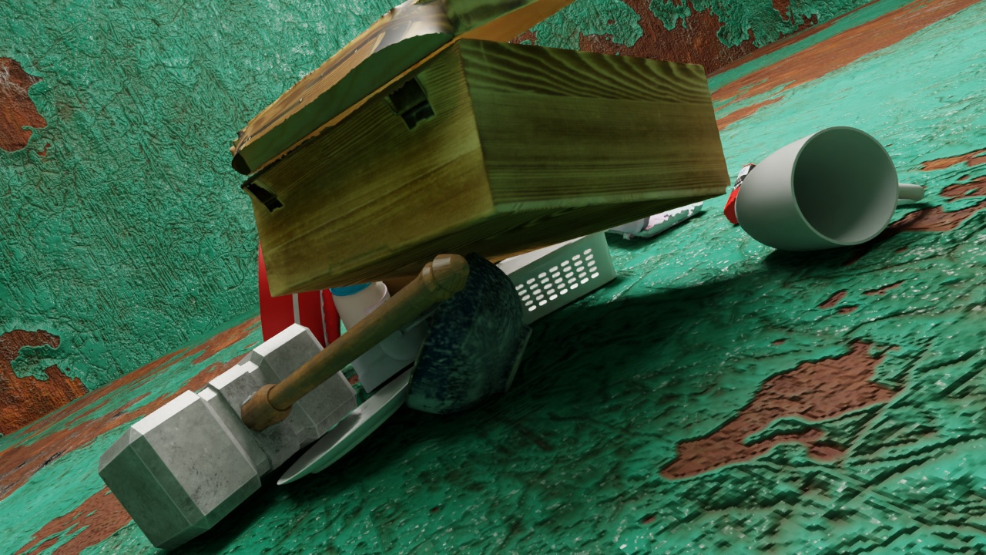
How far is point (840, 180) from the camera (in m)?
0.43
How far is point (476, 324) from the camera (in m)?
0.45
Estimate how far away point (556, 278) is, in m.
0.62
